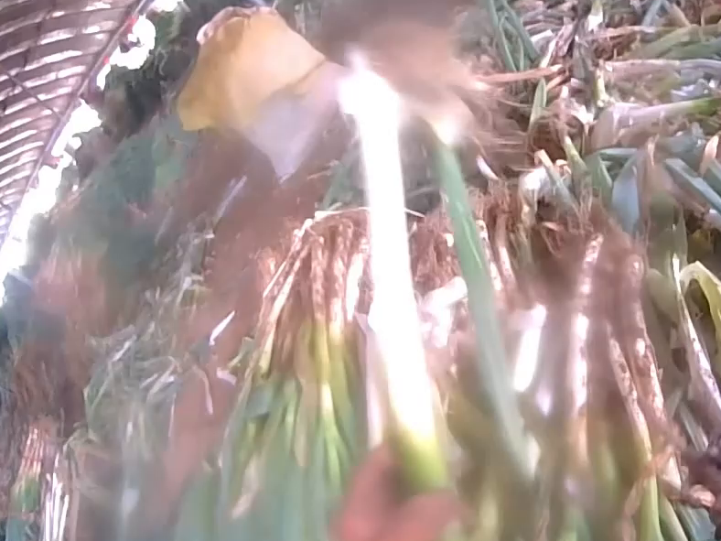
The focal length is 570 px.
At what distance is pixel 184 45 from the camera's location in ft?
21.442

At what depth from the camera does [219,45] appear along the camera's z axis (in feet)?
5.826

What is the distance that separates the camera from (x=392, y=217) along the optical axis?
40.0cm

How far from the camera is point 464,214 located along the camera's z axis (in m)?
0.626

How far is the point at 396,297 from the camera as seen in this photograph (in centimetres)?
38.3

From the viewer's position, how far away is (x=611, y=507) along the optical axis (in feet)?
1.505

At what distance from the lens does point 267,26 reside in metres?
1.842

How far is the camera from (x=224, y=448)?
0.712m
